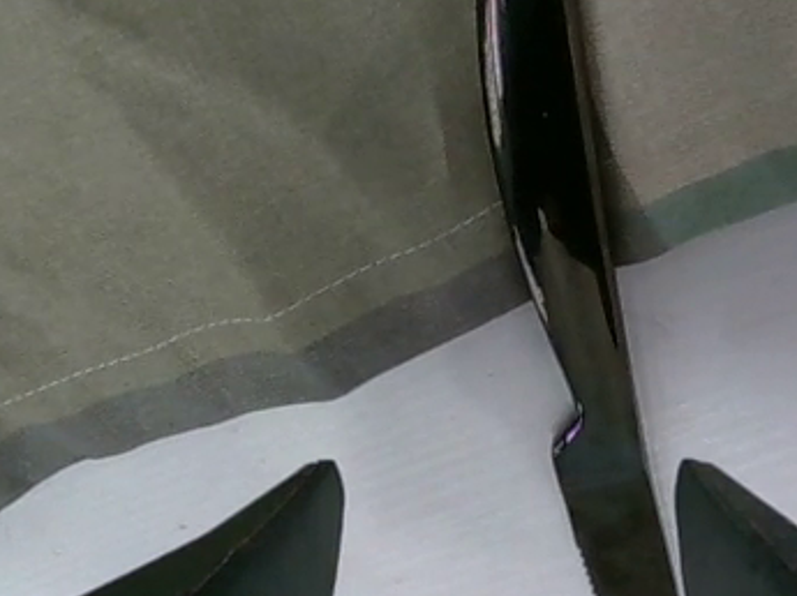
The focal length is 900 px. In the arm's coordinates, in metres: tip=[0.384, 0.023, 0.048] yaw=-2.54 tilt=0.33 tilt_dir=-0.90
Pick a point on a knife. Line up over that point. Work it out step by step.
Knife: at (539, 112)
Spot straight below the gripper: (510, 373)
Gap right in the picture: about 0.005 m
Gap up in the picture: about 0.055 m
Picture right, in the arm's axes = (cos(yaw), sin(yaw)) = (cos(-2.54), sin(-2.54)) = (-0.824, -0.566)
Picture up, in the arm's axes = (-sin(yaw), cos(yaw)) = (0.566, -0.824)
Move = gap right * picture right + gap up * picture up = 0.005 * (-0.824, -0.566) + 0.055 * (0.566, -0.824) = (0.027, -0.048) m
Goal = tip + move = (0.384, 0.023) + (0.027, -0.048) = (0.411, -0.025) m
Distance to move = sqrt(0.027^2 + (-0.048)^2) = 0.055 m
Lined up before the move (within 0.02 m)? 0.055 >= 0.02, so no
